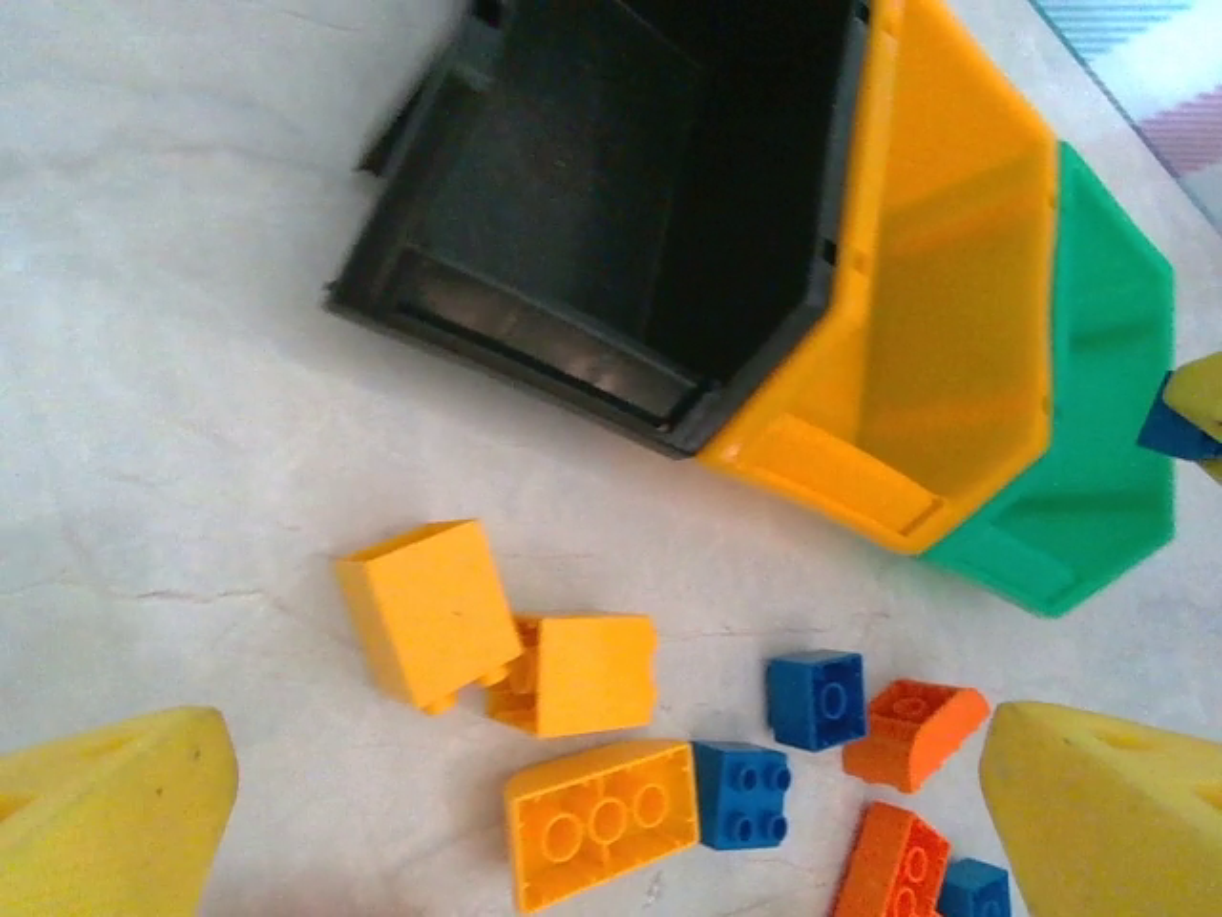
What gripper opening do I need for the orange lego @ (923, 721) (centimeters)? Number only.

3.6

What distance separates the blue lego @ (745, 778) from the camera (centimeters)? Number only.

25.4

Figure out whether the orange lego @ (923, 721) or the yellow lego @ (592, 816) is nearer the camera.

yellow lego

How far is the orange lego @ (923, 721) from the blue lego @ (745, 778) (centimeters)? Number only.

9.8

